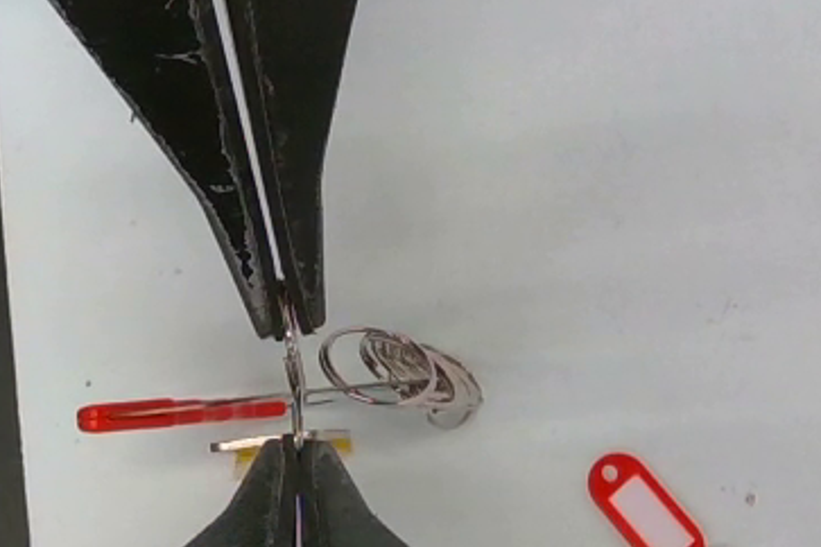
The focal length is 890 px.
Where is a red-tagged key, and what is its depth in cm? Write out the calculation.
Position in the image: (650, 521)
Endpoints: (624, 534), (670, 497)
Apparent span = sqrt((670 - 624)^2 + (534 - 497)^2) = 59 px
Real span: about 2.1 cm
Depth = focal length * real span / apparent span = 890 * 2.1 / 59 = 31.7 cm
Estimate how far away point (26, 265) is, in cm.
30.1
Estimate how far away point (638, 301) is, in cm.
32.1
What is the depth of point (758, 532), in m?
0.31
